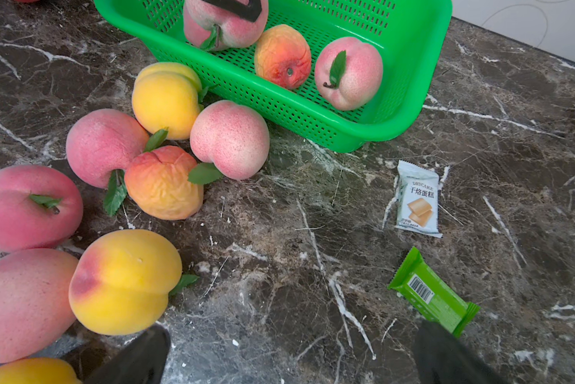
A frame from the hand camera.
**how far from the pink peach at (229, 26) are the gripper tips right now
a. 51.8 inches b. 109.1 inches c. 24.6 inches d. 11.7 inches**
d

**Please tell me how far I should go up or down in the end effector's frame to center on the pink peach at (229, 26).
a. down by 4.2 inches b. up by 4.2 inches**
b

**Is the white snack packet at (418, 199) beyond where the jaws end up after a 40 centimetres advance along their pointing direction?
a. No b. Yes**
a

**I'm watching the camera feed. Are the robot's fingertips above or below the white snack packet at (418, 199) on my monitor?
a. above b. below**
b

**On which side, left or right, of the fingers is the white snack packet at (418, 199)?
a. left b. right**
b

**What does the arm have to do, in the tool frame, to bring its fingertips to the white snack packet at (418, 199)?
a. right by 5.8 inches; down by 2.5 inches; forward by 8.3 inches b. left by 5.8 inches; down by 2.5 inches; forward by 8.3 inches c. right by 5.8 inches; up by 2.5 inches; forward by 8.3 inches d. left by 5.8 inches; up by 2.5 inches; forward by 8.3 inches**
a

